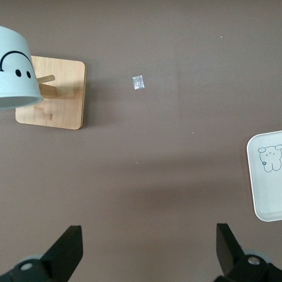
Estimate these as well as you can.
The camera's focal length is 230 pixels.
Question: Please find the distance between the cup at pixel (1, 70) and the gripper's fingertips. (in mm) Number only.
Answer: 253

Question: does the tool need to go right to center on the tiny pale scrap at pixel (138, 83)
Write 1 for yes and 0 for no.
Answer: 0

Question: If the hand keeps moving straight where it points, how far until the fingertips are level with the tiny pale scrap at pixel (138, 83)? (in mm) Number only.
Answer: 383

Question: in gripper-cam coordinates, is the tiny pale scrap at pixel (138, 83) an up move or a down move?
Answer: up

